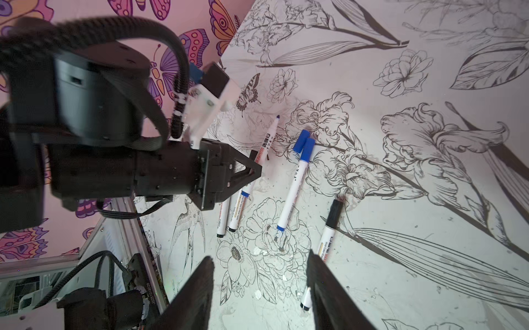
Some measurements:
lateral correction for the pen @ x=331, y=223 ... Right
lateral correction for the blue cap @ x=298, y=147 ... Right
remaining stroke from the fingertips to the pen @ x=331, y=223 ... 11.8 centimeters
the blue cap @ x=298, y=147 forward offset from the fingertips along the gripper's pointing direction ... 20.3 centimeters
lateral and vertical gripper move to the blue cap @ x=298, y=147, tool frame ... 6.3 centimeters to the right, 2.5 centimeters down
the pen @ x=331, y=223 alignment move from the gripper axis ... 9.6 centimeters to the right, 9.0 centimeters down
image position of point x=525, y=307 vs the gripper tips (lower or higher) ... Lower
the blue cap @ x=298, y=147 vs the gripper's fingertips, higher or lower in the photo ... Higher
